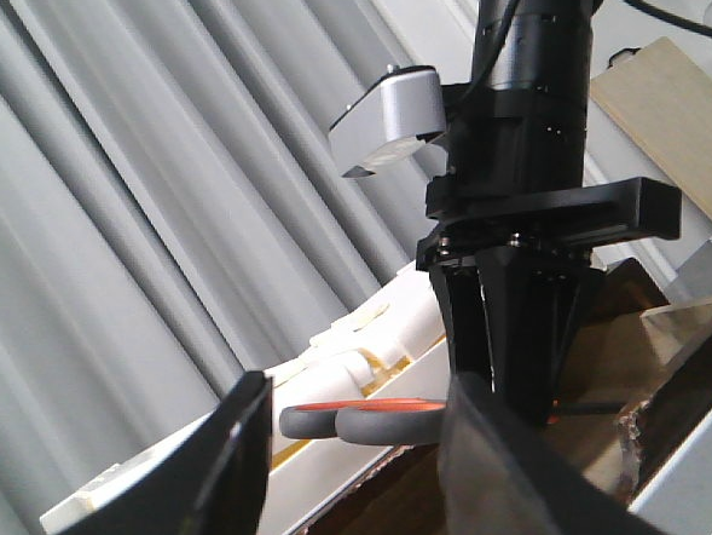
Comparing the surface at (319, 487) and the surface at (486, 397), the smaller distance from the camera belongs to the surface at (486, 397).
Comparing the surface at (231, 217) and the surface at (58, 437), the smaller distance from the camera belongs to the surface at (58, 437).
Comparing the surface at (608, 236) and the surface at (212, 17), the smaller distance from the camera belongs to the surface at (608, 236).
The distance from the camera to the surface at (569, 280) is 250 mm.
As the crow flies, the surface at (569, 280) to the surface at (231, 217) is 684 mm.
